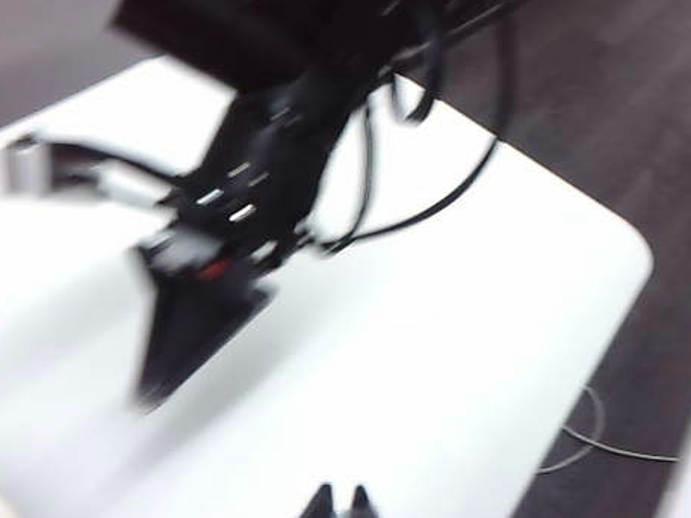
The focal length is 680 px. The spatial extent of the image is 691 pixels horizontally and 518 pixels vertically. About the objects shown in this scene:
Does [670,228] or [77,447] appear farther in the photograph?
[670,228]

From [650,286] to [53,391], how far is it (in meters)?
1.39

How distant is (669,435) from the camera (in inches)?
49.75

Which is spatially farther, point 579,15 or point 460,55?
point 579,15

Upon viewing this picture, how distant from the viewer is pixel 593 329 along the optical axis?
0.52m

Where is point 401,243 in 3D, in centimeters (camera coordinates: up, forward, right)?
(1.2, 53.9, 4.4)

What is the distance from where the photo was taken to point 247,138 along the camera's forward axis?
12.47 inches

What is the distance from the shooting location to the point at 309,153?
322 millimetres

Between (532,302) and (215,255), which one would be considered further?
(532,302)

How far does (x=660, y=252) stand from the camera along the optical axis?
5.210 ft

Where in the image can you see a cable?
[596, 444]

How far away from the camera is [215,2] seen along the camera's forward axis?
29.1cm

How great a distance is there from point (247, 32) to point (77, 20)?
0.74 metres

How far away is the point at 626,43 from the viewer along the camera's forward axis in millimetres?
2250

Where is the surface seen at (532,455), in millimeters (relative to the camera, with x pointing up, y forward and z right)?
(-127, 439, 121)

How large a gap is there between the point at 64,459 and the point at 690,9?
2.83 m

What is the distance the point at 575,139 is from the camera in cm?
181.6

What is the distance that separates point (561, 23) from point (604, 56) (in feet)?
0.64
